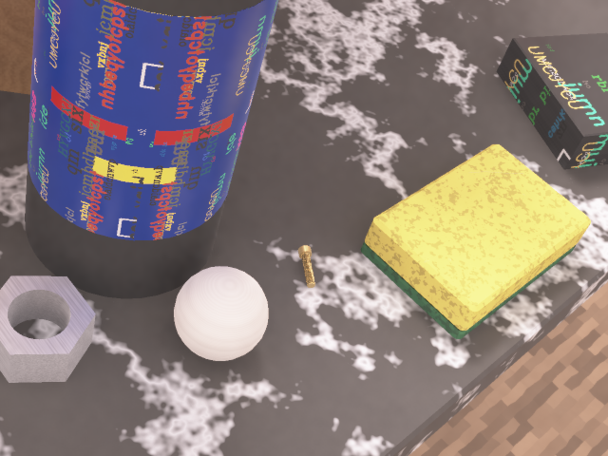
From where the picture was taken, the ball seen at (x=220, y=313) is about 40.5 cm away.
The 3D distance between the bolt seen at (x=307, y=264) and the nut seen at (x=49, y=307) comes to 12.2 cm.
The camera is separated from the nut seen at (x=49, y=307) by 41.9 cm.
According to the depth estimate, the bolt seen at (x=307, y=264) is 47.5 cm from the camera.
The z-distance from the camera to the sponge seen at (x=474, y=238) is 48.4 cm.
